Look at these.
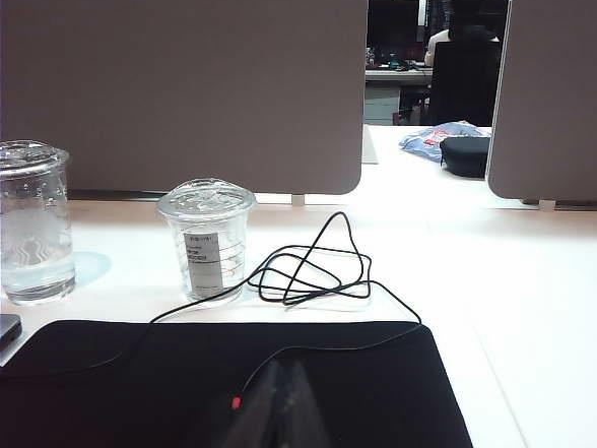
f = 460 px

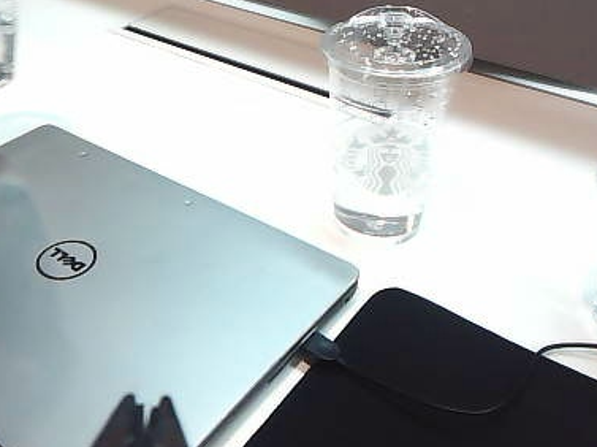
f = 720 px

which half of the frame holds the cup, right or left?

Right

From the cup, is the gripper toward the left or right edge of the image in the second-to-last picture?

Right

